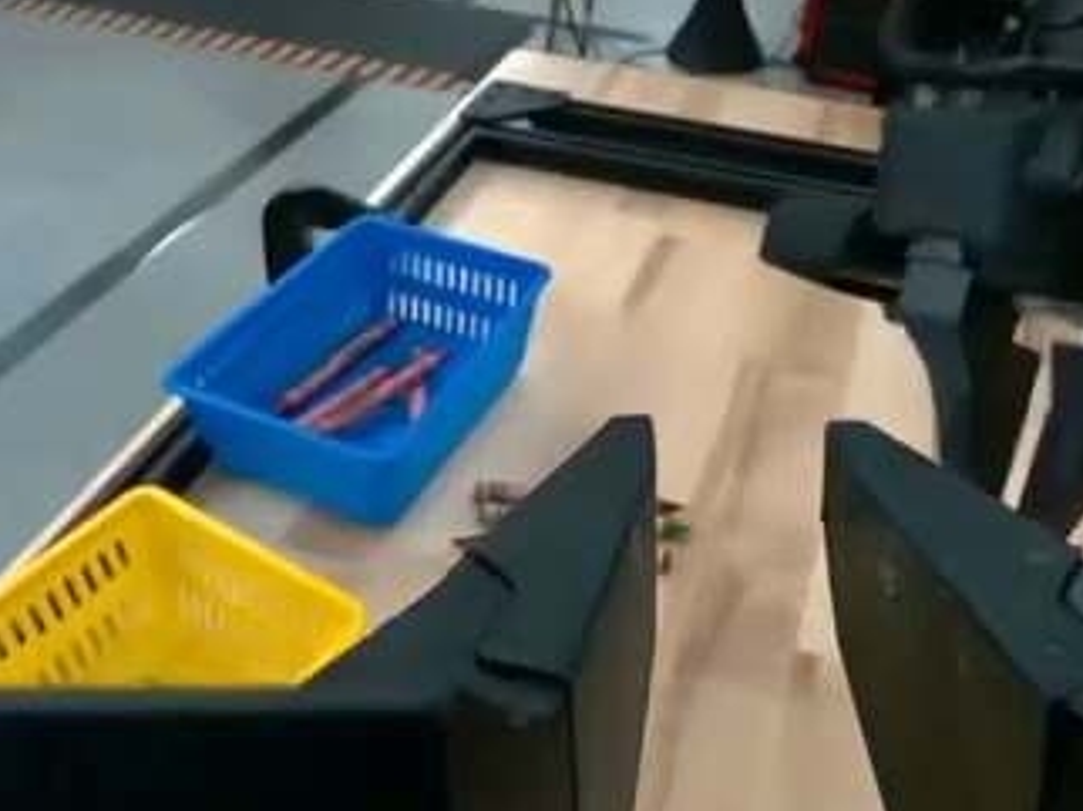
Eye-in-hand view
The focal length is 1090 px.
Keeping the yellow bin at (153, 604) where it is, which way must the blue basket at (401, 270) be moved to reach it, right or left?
Left.

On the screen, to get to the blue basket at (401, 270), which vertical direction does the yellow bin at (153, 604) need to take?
Up.

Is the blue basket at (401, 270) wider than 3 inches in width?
Yep.

